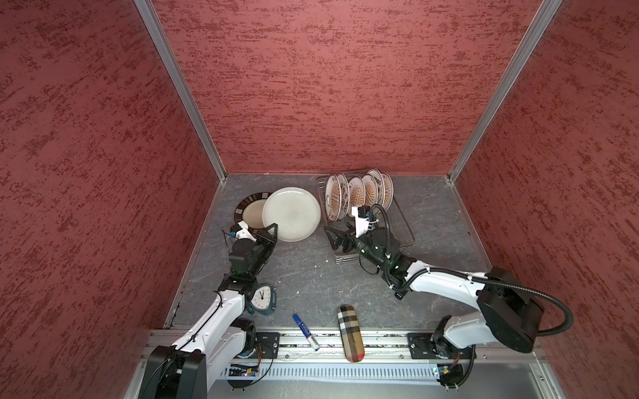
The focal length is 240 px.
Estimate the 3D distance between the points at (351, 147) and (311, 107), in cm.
27.2
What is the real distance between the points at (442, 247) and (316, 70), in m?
0.85
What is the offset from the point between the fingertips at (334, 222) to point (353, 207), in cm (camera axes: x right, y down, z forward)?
5.4, -5.1, -8.4
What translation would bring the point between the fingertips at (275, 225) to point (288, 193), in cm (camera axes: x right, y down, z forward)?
3.9, -11.1, 4.8
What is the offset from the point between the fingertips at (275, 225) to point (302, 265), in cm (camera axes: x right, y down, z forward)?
8.6, 16.5, 9.0
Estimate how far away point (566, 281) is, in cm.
68.0
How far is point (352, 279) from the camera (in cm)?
89.5
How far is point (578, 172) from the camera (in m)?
0.65
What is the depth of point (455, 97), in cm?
96.7
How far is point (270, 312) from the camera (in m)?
0.81
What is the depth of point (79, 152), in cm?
54.6
